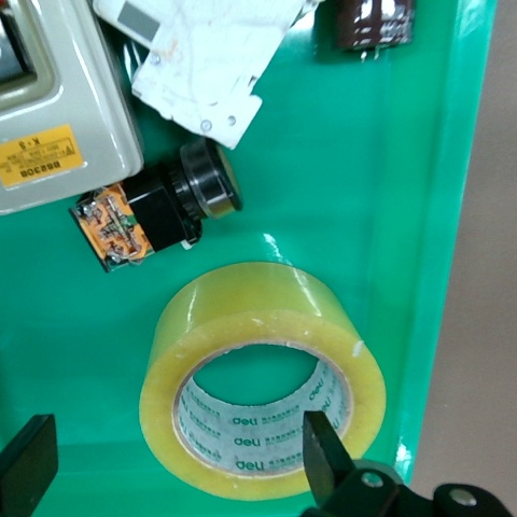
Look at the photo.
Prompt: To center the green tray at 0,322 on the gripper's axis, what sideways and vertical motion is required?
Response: left: 10.0 cm, up: 2.6 cm

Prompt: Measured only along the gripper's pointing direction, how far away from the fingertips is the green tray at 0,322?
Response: 5.9 cm

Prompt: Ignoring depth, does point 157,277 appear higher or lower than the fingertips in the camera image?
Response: higher

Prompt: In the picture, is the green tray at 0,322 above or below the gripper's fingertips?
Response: above

